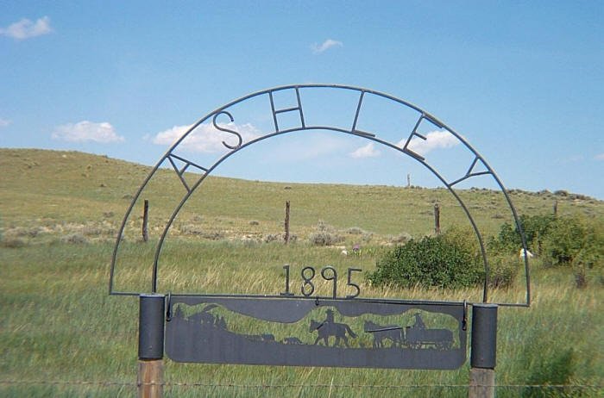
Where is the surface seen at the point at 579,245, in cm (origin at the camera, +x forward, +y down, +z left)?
(1494, 102, -611)

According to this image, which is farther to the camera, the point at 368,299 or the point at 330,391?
the point at 330,391

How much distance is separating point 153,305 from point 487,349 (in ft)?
7.32

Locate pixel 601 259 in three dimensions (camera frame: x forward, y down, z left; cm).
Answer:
(1406, 126, -622)

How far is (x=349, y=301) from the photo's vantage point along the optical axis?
15.0 feet

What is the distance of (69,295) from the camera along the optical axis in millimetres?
9484

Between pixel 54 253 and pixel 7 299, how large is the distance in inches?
228

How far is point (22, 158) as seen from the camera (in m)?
68.5

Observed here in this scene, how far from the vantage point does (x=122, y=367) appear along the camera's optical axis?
6691 mm

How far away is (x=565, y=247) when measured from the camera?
15086 mm

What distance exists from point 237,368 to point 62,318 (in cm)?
272

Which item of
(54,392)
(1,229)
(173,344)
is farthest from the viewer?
(1,229)

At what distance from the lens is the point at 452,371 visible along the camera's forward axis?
6605 millimetres

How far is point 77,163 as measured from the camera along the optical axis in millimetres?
69688

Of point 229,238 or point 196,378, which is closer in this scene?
point 196,378

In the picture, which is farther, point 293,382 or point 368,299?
point 293,382

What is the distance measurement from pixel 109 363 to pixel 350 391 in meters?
2.50

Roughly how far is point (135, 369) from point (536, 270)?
10.6 m

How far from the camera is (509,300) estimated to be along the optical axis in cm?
1019

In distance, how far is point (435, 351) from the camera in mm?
4609

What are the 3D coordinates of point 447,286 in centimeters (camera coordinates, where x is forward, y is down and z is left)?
(1178, 152, -253)

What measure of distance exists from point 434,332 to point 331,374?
2.21 m

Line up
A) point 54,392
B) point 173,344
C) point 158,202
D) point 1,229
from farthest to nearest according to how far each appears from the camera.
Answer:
point 158,202 → point 1,229 → point 54,392 → point 173,344
